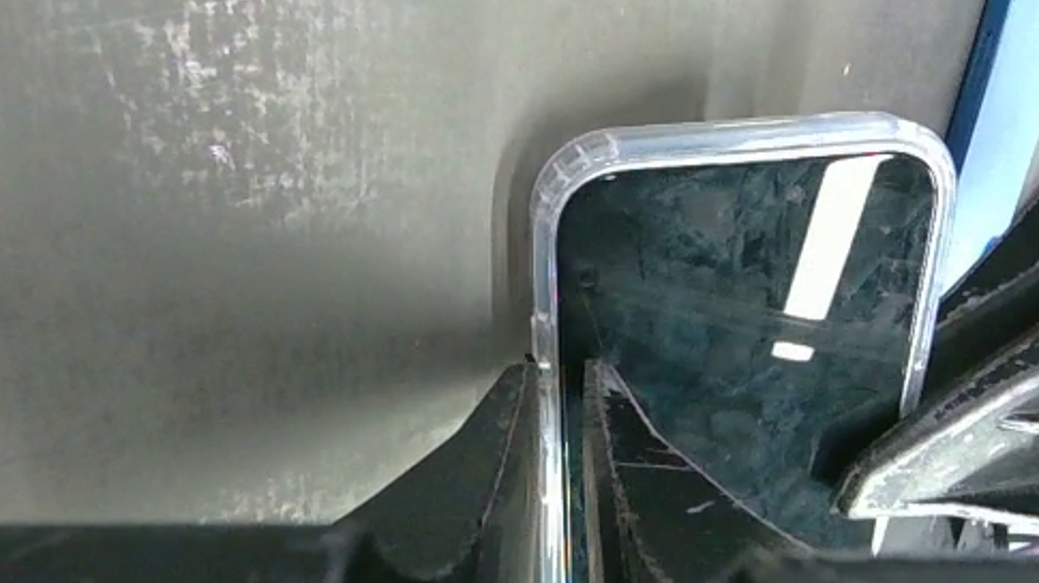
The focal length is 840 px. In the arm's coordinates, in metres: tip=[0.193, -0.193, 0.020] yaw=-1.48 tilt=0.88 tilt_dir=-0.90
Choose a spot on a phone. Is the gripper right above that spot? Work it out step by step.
Phone: at (744, 266)
Going straight down, the gripper lands at: (558, 385)
Offset right in the picture ≈ 0.028 m
Offset up in the picture ≈ 0.021 m
Picture right, in the arm's axes = (cos(yaw), sin(yaw)) = (cos(-1.48), sin(-1.48)) = (0.091, -0.996)
Picture up, in the arm's axes = (-sin(yaw), cos(yaw)) = (0.996, 0.091)
Move = offset right × picture right + offset up × picture up = 0.028 × (0.091, -0.996) + 0.021 × (0.996, 0.091) = (0.023, -0.026) m
Goal = tip + move = (0.193, -0.193) + (0.023, -0.026) = (0.216, -0.219) m
Length of the move = √(0.023² + (-0.026)²) = 0.035 m
Lined up (within 0.02 m)? 0.035 ≥ 0.02, so no
